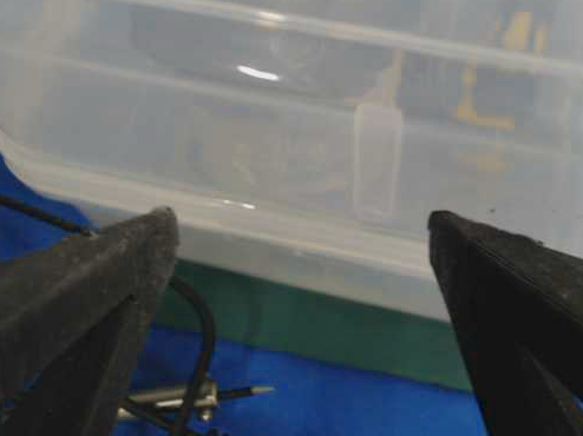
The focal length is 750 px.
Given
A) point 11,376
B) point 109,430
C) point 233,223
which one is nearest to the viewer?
point 11,376

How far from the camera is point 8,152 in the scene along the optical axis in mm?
215

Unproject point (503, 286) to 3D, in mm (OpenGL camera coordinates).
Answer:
(34, -11, -119)

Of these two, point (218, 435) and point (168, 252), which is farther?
point (218, 435)

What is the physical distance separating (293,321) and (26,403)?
0.466ft

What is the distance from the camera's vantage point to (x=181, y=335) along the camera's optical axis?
10.43 inches

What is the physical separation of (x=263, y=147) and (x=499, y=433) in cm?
11.2

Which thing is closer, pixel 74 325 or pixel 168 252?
pixel 74 325

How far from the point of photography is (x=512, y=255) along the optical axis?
12.4cm

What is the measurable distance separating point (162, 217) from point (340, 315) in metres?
0.12

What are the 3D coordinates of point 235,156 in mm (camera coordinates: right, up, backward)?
(-16, 18, -218)

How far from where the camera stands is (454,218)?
0.495 feet

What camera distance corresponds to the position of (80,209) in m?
0.23

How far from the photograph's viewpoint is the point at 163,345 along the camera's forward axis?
0.26m

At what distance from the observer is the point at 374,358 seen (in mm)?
256

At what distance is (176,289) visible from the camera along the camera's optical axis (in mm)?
258

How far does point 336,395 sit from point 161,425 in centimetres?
5.9

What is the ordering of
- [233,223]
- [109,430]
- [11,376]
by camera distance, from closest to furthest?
[11,376], [109,430], [233,223]

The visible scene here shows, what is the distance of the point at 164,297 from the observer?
0.27 m

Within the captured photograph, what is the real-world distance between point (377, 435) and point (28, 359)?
172 millimetres

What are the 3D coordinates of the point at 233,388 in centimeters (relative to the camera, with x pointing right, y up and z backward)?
(-2.0, -5.8, -25.7)

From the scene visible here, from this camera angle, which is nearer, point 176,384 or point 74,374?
point 74,374
